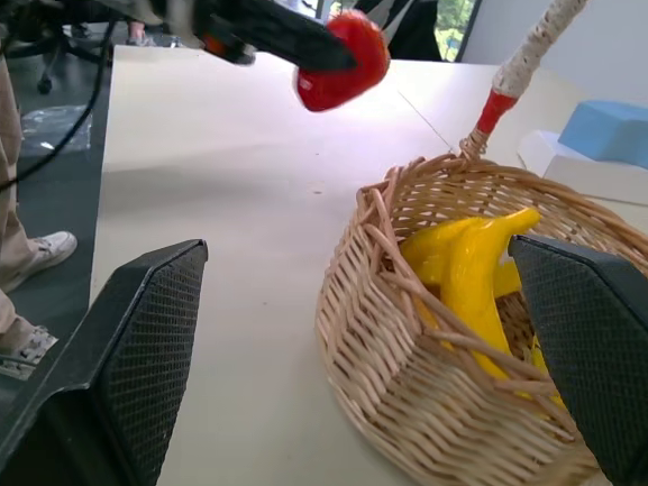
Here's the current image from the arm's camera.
Q: the surface at (x=138, y=293) or the surface at (x=461, y=275) nearer to camera
A: the surface at (x=138, y=293)
Q: How far does the camera sit from the surface at (x=504, y=230), in cm?
A: 27.1 centimeters
Q: Report the depth value at the surface at (x=620, y=326). Measure in cm.
A: 6.7 centimeters
Q: Give me the depth of the surface at (x=304, y=351). Measure in cm.
A: 27.2 centimeters
Q: Which is nearer to the camera, would you say: the surface at (x=457, y=157) or the surface at (x=476, y=404)?
A: the surface at (x=476, y=404)
